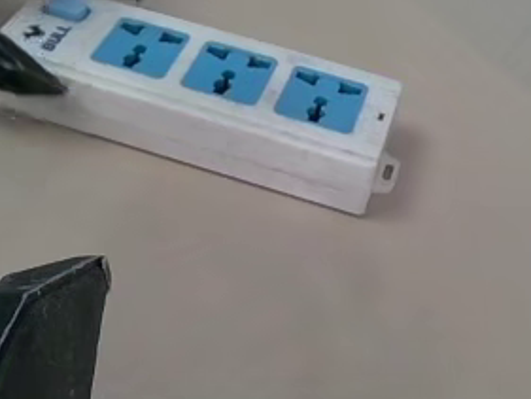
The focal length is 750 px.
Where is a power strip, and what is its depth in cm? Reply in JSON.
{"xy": [256, 112], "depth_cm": 30.4}
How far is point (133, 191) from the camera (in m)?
0.311
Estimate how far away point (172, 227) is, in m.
0.301
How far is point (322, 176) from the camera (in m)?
0.307
